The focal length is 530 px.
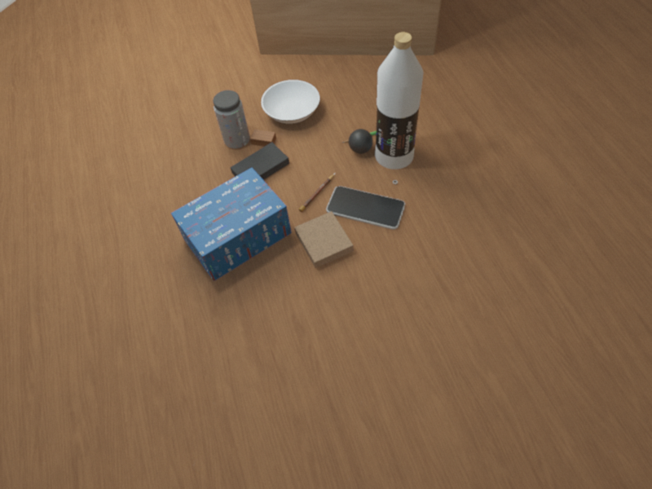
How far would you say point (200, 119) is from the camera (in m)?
1.330

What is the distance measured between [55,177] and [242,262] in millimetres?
534

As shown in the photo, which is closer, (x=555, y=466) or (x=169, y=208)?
(x=555, y=466)

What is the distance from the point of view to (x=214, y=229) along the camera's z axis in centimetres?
102.1

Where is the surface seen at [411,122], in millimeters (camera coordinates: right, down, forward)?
(178, -253, 1097)

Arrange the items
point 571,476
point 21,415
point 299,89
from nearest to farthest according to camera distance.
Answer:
1. point 571,476
2. point 21,415
3. point 299,89

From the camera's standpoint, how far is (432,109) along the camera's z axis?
1.303 metres

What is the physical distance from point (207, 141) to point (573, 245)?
85.5 cm

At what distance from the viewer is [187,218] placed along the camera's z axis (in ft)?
3.414

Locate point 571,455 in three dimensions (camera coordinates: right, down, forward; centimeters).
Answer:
(39.4, 33.9, 85.0)

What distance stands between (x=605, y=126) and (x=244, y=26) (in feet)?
3.293

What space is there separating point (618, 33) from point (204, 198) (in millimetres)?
1192

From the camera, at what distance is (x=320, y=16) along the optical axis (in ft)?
4.423

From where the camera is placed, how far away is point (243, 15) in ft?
5.140

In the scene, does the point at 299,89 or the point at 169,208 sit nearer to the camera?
the point at 169,208

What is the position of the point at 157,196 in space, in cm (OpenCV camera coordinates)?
(-38.1, -11.0, 119.9)

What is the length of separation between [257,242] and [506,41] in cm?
90.6

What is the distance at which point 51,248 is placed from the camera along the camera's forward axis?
3.725ft

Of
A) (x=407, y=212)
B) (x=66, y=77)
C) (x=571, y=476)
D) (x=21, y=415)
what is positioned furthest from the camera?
(x=66, y=77)

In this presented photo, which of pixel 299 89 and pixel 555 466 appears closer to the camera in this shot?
pixel 555 466

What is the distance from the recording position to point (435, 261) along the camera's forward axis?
41.88 inches

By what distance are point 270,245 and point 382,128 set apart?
1.123 ft

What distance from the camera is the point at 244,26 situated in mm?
1535
